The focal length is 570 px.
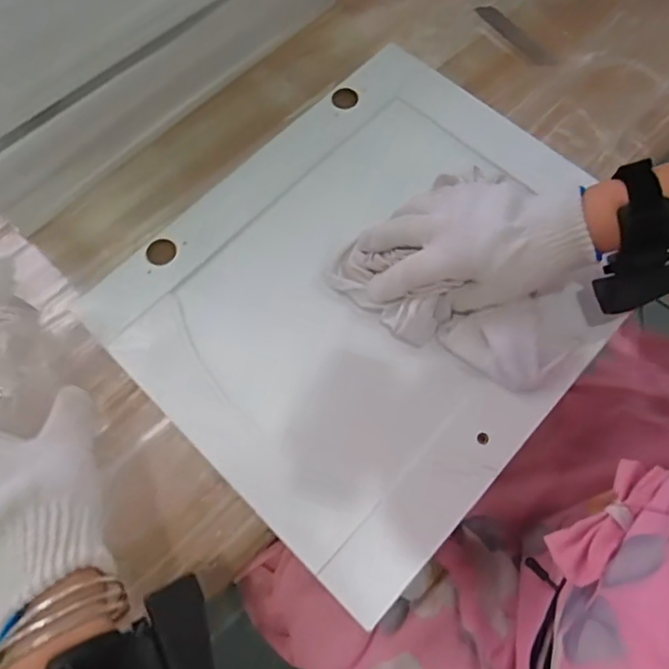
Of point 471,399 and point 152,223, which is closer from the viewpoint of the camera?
point 471,399

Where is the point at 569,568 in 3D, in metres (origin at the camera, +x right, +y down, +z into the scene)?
(0.137, 0.135, 0.328)

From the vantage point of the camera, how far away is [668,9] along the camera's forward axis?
542 mm

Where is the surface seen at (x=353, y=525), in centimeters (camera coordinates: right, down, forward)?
(1.5, 13.4, 40.7)

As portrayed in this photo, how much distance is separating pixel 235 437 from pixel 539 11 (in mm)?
517

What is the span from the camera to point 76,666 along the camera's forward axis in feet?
0.882

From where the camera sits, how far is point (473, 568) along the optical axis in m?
0.457

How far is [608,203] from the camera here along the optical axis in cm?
36.9

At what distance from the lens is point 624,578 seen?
0.927ft

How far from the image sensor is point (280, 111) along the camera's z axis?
0.551 meters

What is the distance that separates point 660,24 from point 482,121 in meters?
0.227

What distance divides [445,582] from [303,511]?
13.6 cm

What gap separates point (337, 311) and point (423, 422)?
0.113 meters

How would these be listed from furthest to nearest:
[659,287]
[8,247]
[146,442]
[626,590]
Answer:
[8,247] > [146,442] > [659,287] > [626,590]

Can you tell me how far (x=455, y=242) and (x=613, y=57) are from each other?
30.5 centimetres

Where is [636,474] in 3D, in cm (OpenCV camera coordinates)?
(19.1, 8.8, 35.0)

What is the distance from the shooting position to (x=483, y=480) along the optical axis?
1.340ft

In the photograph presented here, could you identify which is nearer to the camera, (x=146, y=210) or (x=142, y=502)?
(x=142, y=502)

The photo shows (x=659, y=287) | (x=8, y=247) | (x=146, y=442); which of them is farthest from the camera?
(x=8, y=247)

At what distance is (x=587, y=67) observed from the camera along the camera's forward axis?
0.527 m

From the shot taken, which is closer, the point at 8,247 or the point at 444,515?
the point at 444,515

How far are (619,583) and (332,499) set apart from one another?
19.5 centimetres

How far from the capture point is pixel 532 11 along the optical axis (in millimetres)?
559
